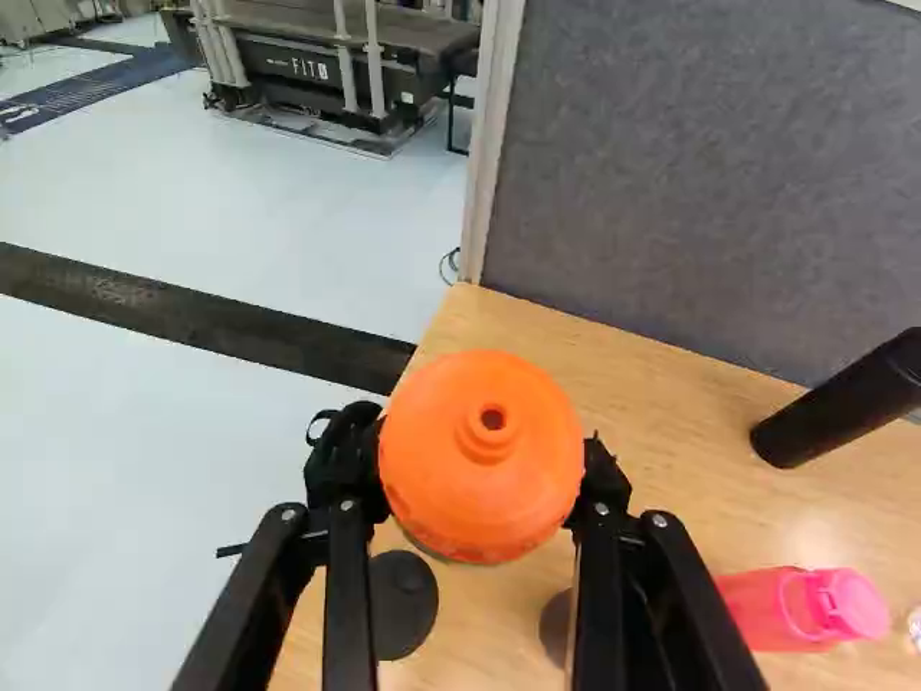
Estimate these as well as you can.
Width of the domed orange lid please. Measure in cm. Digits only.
6.9

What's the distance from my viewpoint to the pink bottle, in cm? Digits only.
25.5

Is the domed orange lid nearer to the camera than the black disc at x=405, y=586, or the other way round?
domed orange lid

